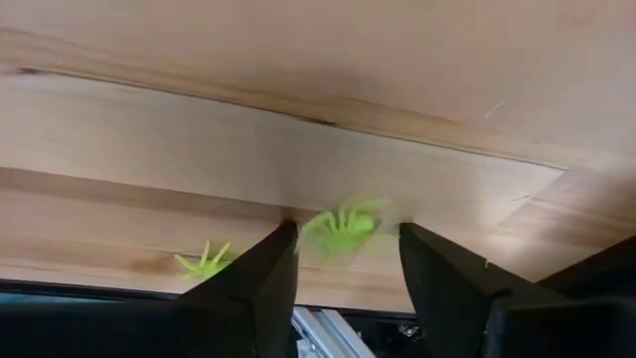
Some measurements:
which way to slide the black frame rail @ (382, 326) so it lines up with the gripper, left or right in the photo?
left

Considering the location of the black frame rail @ (382, 326), what displacement along the camera's left/right, up/down and forward/back would the lime-green trinket @ (350, 221) need to reach it? I need it in centimeters. Use signs: + is right and up and forward.
(2.6, -7.5, 8.8)

